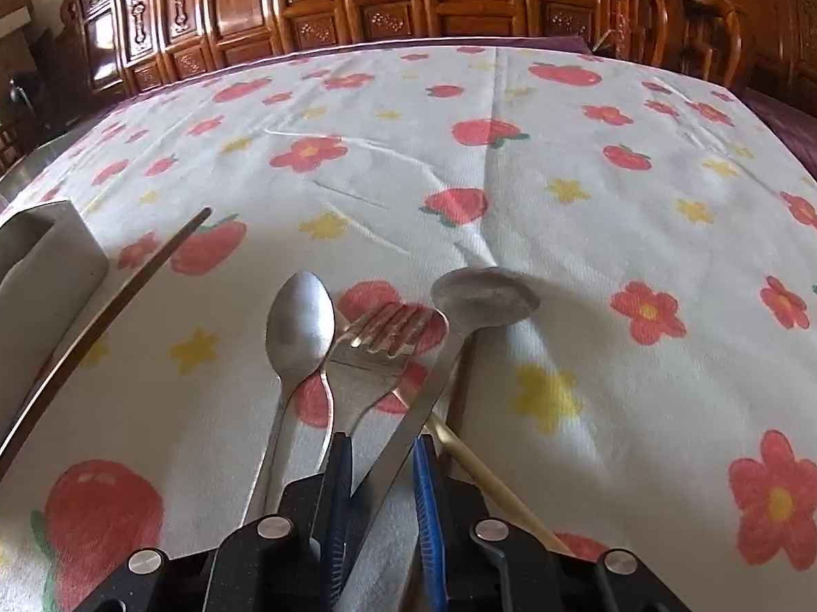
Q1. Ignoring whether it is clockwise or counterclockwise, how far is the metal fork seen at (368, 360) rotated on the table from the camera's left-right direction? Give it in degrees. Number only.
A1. 67

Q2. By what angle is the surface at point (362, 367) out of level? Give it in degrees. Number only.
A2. 9

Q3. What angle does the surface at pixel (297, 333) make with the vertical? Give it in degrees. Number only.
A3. 62

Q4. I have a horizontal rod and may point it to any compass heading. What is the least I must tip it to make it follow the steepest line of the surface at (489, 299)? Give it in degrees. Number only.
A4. 4

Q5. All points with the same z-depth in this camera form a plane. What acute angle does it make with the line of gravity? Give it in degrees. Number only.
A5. 48

